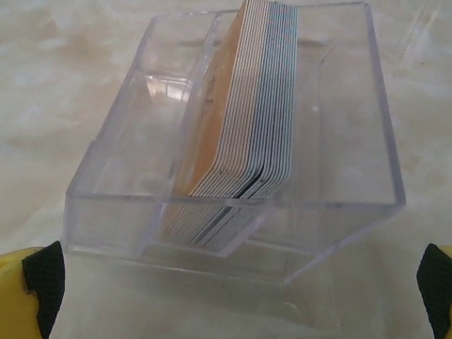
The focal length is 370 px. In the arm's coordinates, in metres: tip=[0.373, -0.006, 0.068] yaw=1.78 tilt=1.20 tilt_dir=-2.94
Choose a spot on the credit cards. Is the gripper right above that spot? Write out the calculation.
Credit cards: pixel (257, 84)
Going straight down, the gripper lands at: (238, 327)
Error right in the picture ≈ 0.005 m
Error up in the picture ≈ 0.052 m
Picture right, in the arm's axes = (cos(yaw), sin(yaw)) = (cos(1.78), sin(1.78)) = (-0.208, 0.978)
Picture up, in the arm's axes = (-sin(yaw), cos(yaw)) = (-0.978, -0.208)
Move = error right * picture right + error up * picture up = 0.005 * (-0.208, 0.978) + 0.052 * (-0.978, -0.208) = (-0.052, -0.006) m
Goal = tip + move = (0.373, -0.006) + (-0.052, -0.006) = (0.321, -0.012) m
Distance to move = sqrt((-0.052)^2 + (-0.006)^2) = 0.052 m
Lined up (within 0.02 m)? 0.052 >= 0.02, so no
